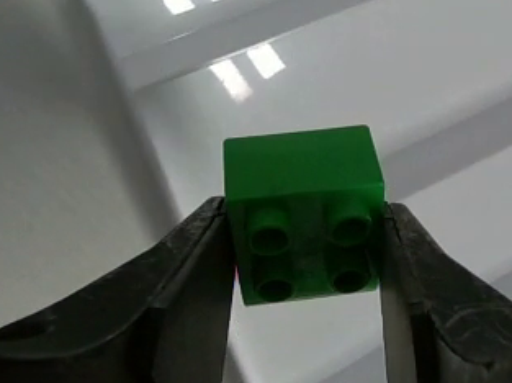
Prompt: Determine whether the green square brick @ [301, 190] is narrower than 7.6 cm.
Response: yes

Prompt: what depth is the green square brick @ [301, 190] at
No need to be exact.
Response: It's 13 cm away.

